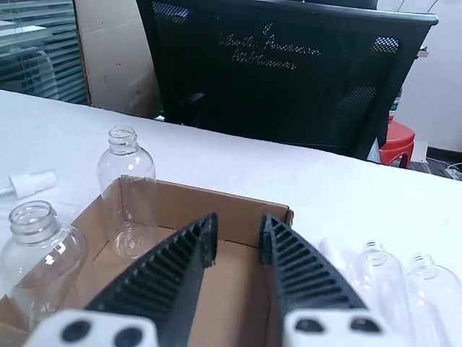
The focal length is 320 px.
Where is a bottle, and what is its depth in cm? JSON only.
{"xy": [125, 170], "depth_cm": 26.0}
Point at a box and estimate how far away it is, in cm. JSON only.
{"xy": [233, 316], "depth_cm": 27.5}
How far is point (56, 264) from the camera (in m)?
0.179
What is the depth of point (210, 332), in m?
0.260
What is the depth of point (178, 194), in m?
0.323
